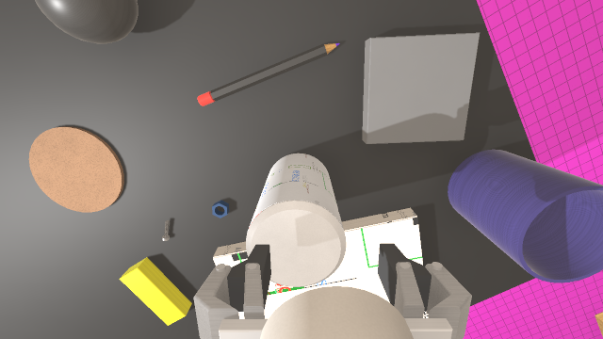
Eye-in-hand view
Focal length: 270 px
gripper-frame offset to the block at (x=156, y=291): Left 18.2 cm, down 13.0 cm, forward 12.4 cm
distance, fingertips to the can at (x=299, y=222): 2.7 cm
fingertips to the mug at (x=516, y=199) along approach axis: 5.8 cm
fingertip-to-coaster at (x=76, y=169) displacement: Left 25.0 cm, up 1.5 cm, forward 13.4 cm
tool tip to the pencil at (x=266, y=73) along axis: 12.5 cm
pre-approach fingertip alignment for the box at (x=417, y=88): Right 8.8 cm, up 9.5 cm
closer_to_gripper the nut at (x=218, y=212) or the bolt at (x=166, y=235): The nut
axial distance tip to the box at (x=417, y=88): 11.4 cm
